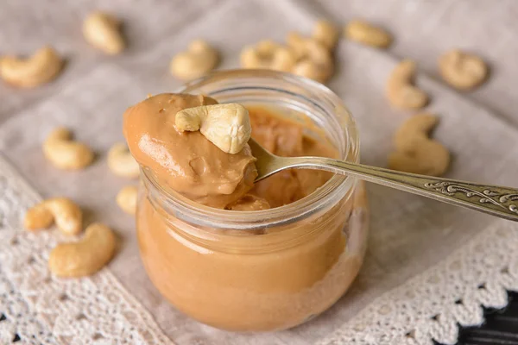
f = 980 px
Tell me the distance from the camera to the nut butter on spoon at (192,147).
31 centimeters
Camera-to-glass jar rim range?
31 centimeters
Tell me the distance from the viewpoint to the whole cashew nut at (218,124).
31 centimeters
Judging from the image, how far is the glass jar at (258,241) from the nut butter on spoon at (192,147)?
4 centimeters
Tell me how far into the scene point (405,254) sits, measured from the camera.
38 centimeters
